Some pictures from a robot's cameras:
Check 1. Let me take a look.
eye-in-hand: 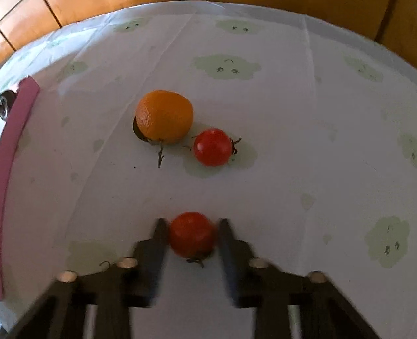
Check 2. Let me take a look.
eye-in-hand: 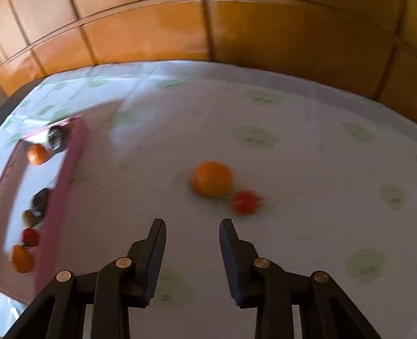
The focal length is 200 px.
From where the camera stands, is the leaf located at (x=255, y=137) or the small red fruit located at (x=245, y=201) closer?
The small red fruit is in front.
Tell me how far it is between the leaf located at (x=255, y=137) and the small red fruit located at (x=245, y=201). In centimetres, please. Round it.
Just about 11 cm.
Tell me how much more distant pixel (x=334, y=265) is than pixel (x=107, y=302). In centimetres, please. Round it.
By about 12 cm.
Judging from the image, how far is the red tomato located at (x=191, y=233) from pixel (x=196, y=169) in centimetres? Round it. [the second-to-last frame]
5 cm
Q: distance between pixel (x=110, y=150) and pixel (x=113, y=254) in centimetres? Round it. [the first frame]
Estimated: 8 cm.
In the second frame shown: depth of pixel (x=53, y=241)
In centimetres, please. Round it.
The camera is 18 cm from pixel (x=53, y=241).
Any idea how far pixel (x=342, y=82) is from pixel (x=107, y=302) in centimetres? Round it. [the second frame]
Just about 48 cm.
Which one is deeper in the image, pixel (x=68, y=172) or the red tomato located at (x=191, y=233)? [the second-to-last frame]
Pixel (x=68, y=172), it's more distant.
